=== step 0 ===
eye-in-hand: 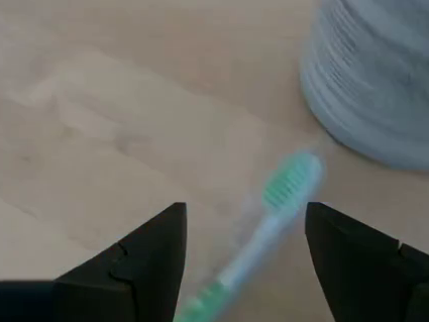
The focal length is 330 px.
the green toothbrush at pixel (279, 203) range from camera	149 millimetres.
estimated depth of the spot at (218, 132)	166 millimetres.
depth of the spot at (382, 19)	84 millimetres.
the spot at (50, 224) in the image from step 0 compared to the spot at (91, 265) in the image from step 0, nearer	The spot at (91, 265) in the image from step 0.
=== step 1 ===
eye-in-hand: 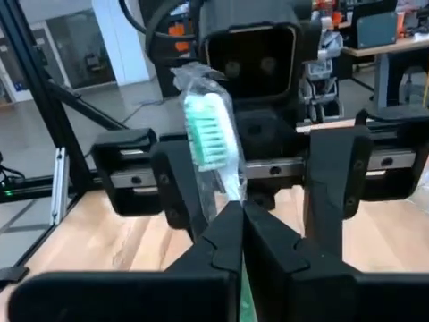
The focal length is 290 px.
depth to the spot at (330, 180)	130 millimetres.
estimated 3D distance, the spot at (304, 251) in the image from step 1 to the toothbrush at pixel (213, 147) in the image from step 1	63 millimetres.
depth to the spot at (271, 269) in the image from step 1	68 millimetres.
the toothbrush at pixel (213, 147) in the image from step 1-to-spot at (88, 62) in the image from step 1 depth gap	4370 millimetres.
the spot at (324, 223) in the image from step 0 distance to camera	90 millimetres.
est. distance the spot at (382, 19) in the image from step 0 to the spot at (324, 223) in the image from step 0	56 millimetres.
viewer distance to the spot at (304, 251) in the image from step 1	67 millimetres.
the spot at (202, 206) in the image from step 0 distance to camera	153 millimetres.
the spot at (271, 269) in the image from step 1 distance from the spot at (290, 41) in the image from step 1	113 millimetres.
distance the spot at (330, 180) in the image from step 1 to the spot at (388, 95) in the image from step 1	2668 millimetres.
